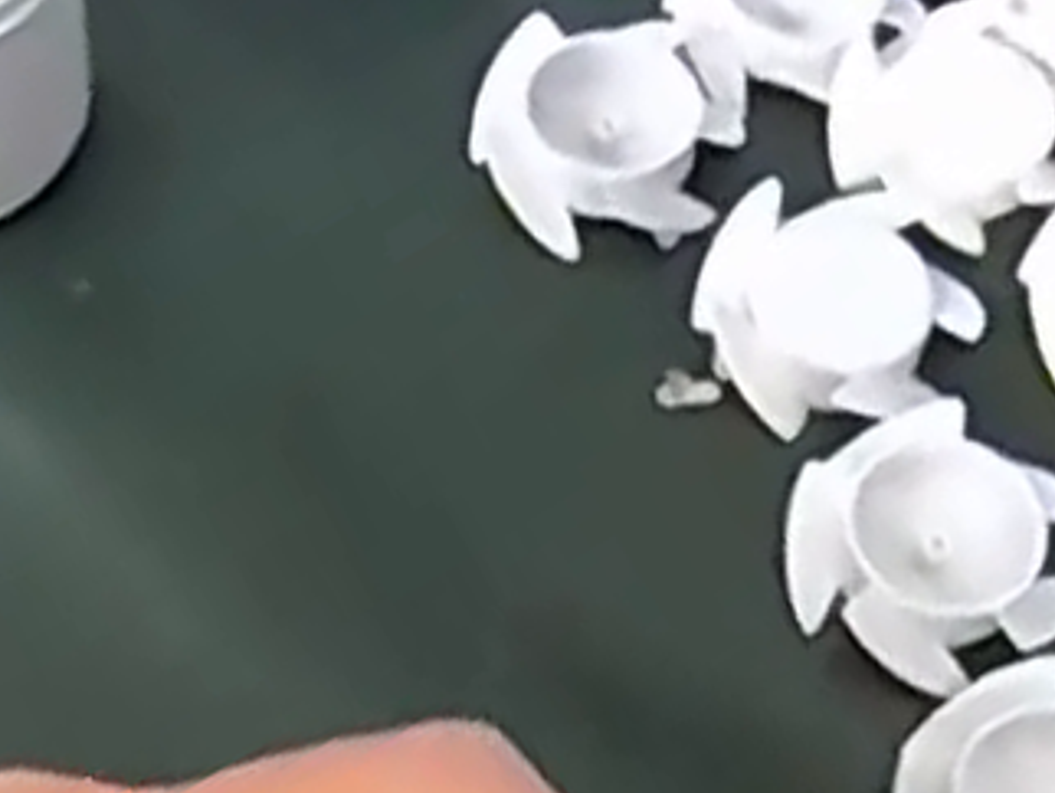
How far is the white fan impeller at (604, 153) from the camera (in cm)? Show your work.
Edge pixels: (551, 18), (551, 255)
Actual span: about 3.7 cm
Apparent span = 255 - 18 = 237 px
Focal length: about 2210 px
Distance from the camera = focal length * actual span / apparent span = 2210 * 3.7 / 237 = 34.5 cm
